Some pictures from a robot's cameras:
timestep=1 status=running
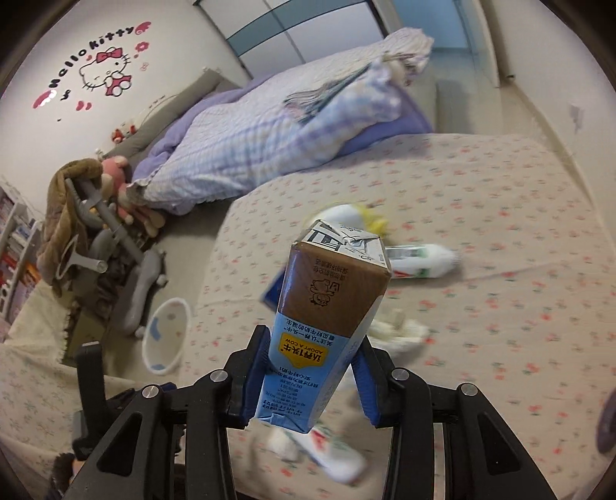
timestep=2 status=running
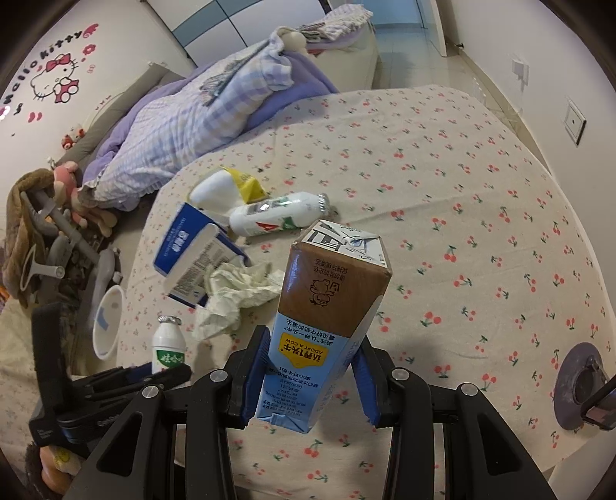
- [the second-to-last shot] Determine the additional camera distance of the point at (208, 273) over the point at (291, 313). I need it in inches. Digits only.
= 15.3
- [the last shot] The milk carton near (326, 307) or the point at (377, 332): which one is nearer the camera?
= milk carton near (326, 307)
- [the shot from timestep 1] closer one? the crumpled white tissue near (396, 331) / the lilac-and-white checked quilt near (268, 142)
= crumpled white tissue
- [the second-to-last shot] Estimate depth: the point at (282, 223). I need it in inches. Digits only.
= 16.8
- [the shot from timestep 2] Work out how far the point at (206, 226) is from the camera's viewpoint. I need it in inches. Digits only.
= 9.5
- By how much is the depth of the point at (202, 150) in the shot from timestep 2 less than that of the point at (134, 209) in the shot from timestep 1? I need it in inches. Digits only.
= 33.3
